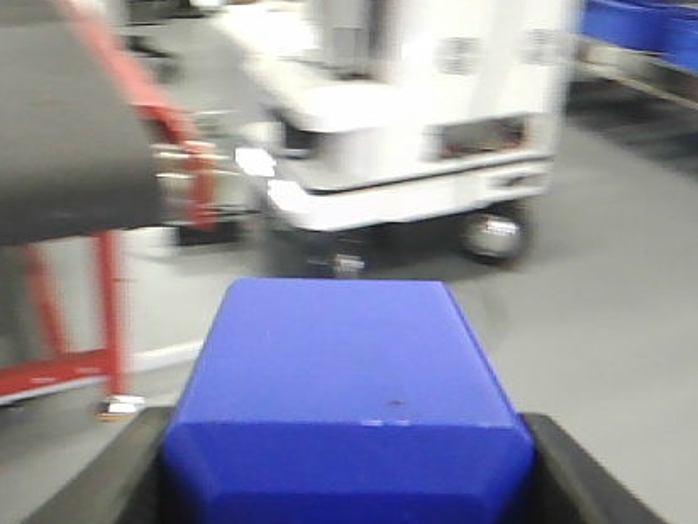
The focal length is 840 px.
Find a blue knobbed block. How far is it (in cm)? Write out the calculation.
Position in the image: (348, 438)
Edge pixels: (170, 488), (524, 488)
Size in pixels = 524 - 170 = 354 px
Real size: about 4.3 cm
Distance = focal length * real size / size in pixels = 840 * 4.3 / 354 = 10.2 cm
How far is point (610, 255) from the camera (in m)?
2.430
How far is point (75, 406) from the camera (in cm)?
164.2
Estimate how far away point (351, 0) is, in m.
1.927
